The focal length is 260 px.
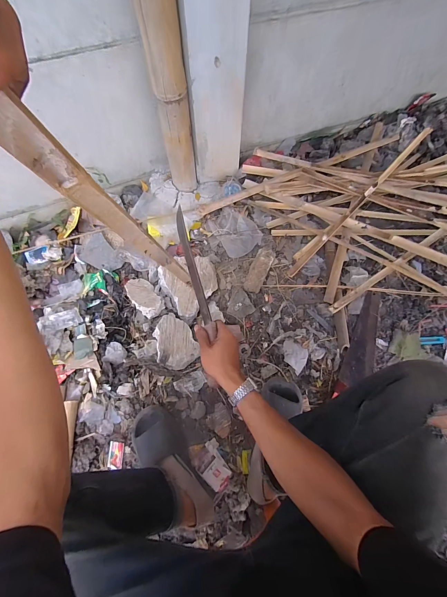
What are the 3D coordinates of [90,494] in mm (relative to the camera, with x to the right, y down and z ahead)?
(-208, 307, 413)

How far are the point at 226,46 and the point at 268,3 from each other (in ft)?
0.566

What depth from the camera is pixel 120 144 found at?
88.0 cm

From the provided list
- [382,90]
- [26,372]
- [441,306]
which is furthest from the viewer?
[382,90]

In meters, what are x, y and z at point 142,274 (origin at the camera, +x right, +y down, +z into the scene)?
(-0.290, -0.086, 0.948)

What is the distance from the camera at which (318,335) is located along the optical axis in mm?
831

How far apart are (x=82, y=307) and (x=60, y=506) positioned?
772 millimetres

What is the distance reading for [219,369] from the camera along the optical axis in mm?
493

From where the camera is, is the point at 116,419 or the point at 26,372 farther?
the point at 116,419

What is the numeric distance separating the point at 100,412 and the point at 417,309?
1056 mm

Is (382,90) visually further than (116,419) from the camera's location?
Yes

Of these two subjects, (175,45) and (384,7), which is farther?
(384,7)

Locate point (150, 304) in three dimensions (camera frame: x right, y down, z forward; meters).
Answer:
(-0.230, 0.020, 0.834)

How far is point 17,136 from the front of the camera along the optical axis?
0.166m

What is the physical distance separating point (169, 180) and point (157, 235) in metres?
0.229

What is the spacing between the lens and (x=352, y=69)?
0.915 m

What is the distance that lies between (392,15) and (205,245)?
885 mm

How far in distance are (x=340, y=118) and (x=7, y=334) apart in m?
1.342

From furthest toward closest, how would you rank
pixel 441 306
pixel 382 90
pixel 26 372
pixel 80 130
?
pixel 382 90 > pixel 441 306 > pixel 80 130 > pixel 26 372

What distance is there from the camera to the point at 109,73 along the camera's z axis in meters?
0.703

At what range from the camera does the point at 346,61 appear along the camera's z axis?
887 mm

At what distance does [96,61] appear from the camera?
673mm

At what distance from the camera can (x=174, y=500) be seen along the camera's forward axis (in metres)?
0.553
